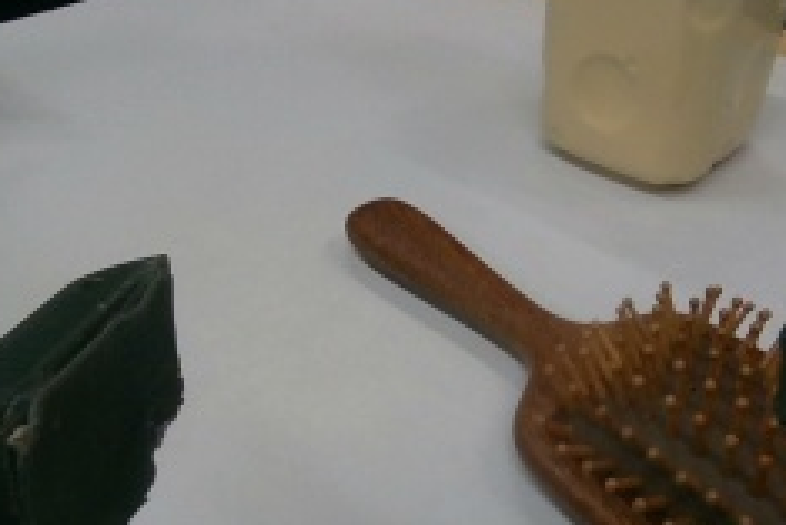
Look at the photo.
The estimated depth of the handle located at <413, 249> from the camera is 27.0 cm.
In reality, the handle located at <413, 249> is 2.2 cm wide.
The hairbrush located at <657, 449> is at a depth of 18.1 cm.
